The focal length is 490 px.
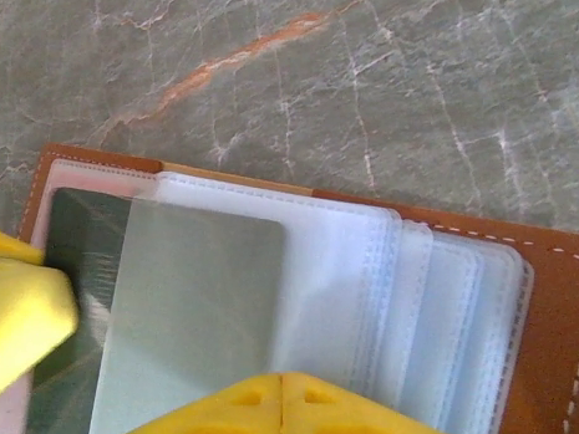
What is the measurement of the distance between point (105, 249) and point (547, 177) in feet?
0.299

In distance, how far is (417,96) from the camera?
0.102 m

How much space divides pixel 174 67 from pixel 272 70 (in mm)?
35

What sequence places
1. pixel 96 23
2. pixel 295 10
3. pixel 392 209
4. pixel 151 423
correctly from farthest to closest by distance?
pixel 96 23 → pixel 295 10 → pixel 392 209 → pixel 151 423

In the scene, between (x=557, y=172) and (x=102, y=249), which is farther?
(x=102, y=249)

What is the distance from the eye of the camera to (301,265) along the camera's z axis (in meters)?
0.094

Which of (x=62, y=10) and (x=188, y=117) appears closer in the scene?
(x=188, y=117)

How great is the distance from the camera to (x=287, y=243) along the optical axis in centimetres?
9.5

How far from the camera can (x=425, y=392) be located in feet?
0.269

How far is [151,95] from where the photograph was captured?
5.67 inches

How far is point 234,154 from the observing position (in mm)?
124

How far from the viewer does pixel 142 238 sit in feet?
0.347

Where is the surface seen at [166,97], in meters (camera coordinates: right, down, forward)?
(-0.036, -0.035, 0.140)

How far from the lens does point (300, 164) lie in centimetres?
11.3

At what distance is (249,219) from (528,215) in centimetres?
5.2

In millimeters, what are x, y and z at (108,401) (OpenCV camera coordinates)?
(-39, 40, 104)

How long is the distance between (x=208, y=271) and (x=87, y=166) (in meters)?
0.061

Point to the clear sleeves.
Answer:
(380, 281)
